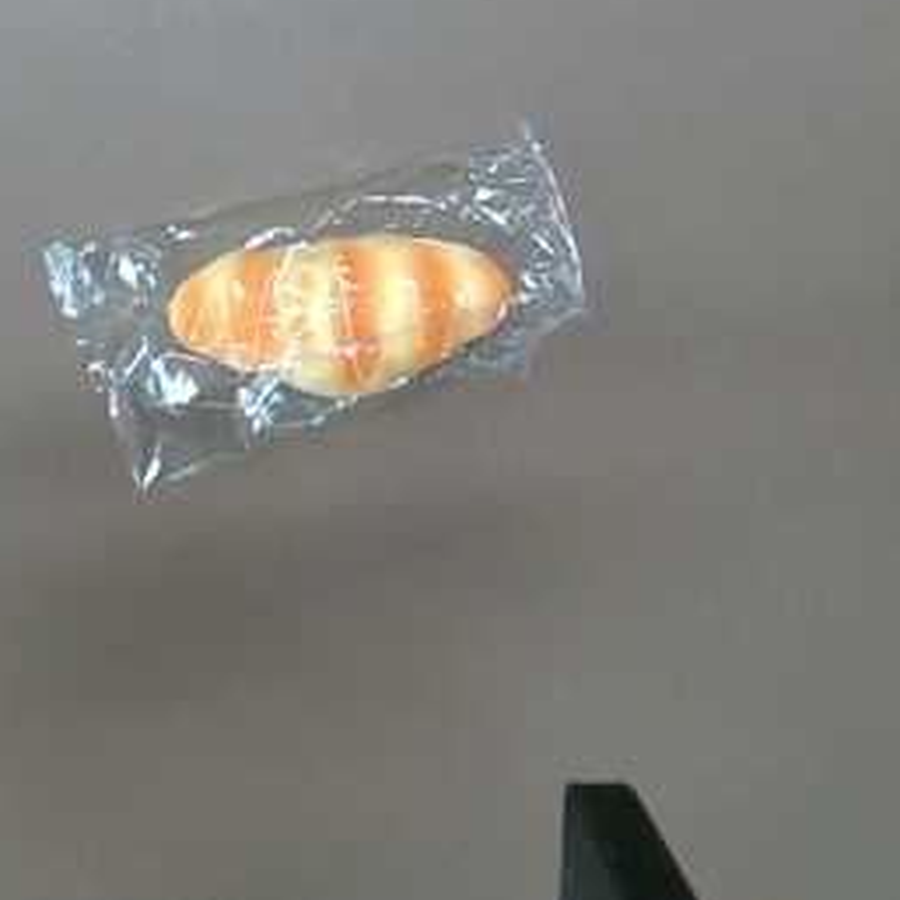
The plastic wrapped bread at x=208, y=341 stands 3.3 cm high.
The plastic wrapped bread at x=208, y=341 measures 8.3 cm across.
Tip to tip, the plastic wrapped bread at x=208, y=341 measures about 19.4 cm.
